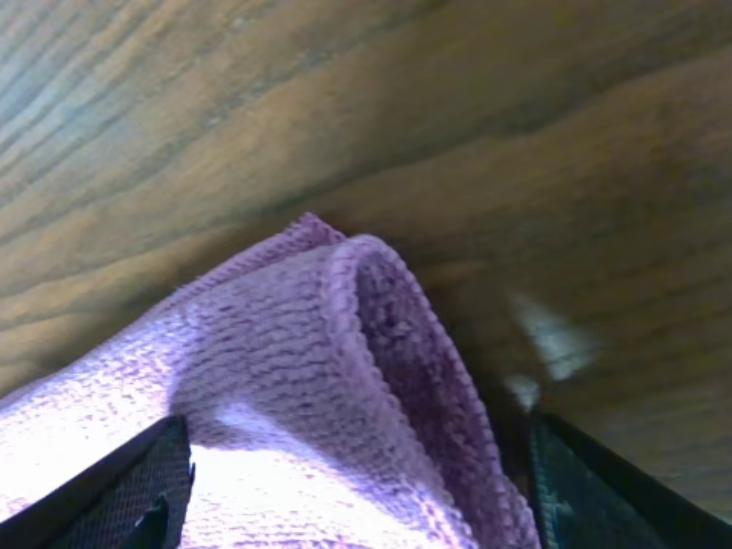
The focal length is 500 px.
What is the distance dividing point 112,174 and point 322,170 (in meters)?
0.068

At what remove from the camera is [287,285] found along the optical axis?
8.3 cm

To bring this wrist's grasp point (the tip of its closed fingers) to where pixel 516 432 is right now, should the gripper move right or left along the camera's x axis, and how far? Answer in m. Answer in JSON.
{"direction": "right", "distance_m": 0.032}

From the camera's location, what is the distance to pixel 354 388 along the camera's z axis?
0.078 meters

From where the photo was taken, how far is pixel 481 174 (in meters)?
0.090

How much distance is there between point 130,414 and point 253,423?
0.039 metres

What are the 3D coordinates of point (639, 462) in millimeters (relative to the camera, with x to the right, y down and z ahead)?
(49, 34, 90)

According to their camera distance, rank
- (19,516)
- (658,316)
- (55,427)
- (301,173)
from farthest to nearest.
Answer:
(55,427), (301,173), (658,316), (19,516)

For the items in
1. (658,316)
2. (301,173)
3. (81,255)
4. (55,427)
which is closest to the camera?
(658,316)

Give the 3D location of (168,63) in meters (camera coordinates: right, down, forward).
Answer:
(-0.047, -0.051, 0.116)

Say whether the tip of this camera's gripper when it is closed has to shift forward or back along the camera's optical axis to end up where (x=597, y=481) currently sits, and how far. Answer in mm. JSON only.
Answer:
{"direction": "back", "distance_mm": 26}

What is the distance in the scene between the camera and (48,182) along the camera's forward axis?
148mm

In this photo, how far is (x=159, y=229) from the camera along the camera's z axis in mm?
131

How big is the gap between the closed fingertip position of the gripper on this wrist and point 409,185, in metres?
0.053

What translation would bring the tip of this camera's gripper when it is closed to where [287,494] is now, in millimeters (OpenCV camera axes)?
(-14, 13, 11)

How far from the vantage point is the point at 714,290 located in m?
0.078

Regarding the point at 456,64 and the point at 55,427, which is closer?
the point at 456,64

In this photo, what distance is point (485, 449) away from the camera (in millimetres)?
91

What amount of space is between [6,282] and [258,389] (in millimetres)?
139

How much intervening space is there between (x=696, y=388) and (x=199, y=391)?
0.290 ft

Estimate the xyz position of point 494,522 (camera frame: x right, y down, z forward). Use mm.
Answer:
(23, 45, 89)

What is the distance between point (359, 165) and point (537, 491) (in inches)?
2.75

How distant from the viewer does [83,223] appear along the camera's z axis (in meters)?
0.144

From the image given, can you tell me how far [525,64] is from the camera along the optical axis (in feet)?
0.271

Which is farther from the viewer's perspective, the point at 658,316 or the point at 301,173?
the point at 301,173

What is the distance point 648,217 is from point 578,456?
39 millimetres

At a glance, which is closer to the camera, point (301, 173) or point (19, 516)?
point (19, 516)
